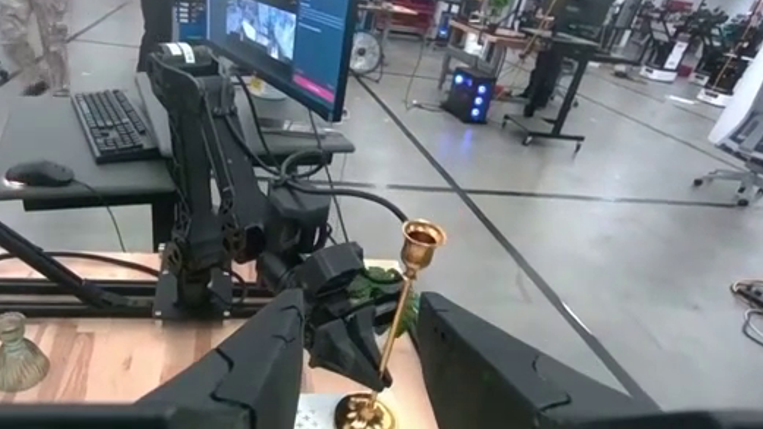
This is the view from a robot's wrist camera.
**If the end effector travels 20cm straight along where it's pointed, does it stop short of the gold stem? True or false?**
true

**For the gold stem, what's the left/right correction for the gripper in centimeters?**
right by 5.5cm

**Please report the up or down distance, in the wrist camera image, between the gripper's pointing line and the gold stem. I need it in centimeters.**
down by 22.1cm

